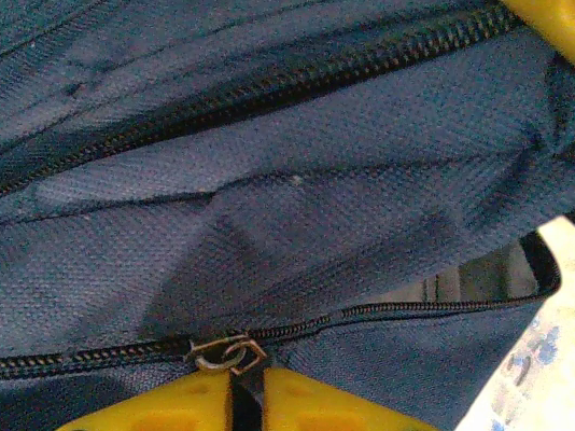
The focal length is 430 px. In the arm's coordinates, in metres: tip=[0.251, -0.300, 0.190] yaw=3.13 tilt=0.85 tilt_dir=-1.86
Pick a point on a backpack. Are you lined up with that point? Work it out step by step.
Backpack: at (313, 166)
Going straight down, the gripper lands at: (247, 388)
Error right in the image ≈ -0.002 m
Error up in the image ≈ 0.034 m
Image right, in the arm's axes = (cos(yaw), sin(yaw)) = (cos(3.13), sin(3.13)) = (-1.000, 0.012)
Image up, in the arm's axes = (-sin(yaw), cos(yaw)) = (-0.012, -1.000)
Move = error right * image right + error up * image up = -0.002 * (-1.000, 0.012) + 0.034 * (-0.012, -1.000) = (0.002, -0.034) m
Goal = tip + move = (0.251, -0.300) + (0.002, -0.034) = (0.253, -0.334) m
Distance to move = sqrt(0.002^2 + (-0.034)^2) = 0.034 m
Lined up (within 0.02 m)? 0.034 >= 0.02, so no
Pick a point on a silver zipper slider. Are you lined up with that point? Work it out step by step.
Silver zipper slider: at (225, 353)
Going straight down, the gripper lands at: (247, 388)
Error right in the image ≈ -0.007 m
Error up in the image ≈ 0.007 m
Image right, in the arm's axes = (cos(yaw), sin(yaw)) = (cos(3.13), sin(3.13)) = (-1.000, 0.012)
Image up, in the arm's axes = (-sin(yaw), cos(yaw)) = (-0.012, -1.000)
Move = error right * image right + error up * image up = -0.007 * (-1.000, 0.012) + 0.007 * (-0.012, -1.000) = (0.007, -0.007) m
Goal = tip + move = (0.251, -0.300) + (0.007, -0.007) = (0.258, -0.307) m
Distance to move = sqrt(0.007^2 + (-0.007)^2) = 0.010 m
Lined up (within 0.02 m)? 0.010 < 0.02, so yes
